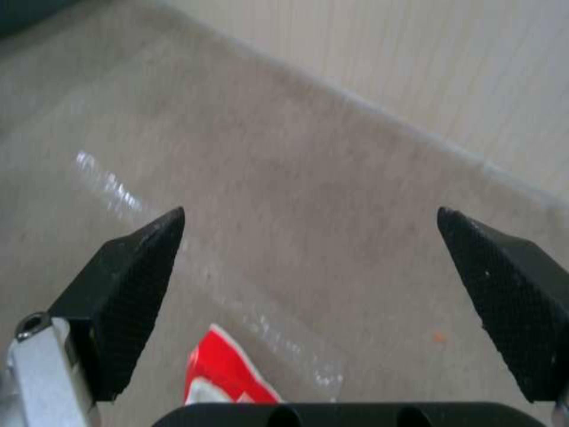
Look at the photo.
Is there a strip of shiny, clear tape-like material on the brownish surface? Yes, there is.
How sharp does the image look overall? Somewhat soft and grainy.
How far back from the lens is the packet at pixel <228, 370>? 357 mm.
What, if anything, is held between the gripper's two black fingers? Nothing is held between the fingers, which are wide open.
